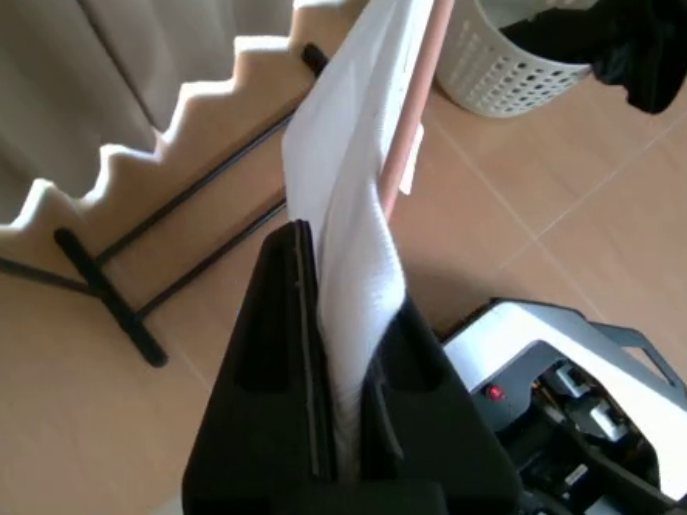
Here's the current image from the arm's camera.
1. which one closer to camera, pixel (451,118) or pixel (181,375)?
pixel (181,375)
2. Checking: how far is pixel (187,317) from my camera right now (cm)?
approximately 116.9 cm
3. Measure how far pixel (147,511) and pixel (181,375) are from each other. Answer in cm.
approximately 31.1 cm
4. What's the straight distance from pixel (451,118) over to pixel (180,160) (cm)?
approximately 69.3 cm
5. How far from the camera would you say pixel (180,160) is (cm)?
approximately 122.9 cm
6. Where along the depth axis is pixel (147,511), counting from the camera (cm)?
approximately 108.4 cm
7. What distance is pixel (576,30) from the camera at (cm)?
approximately 113.3 cm
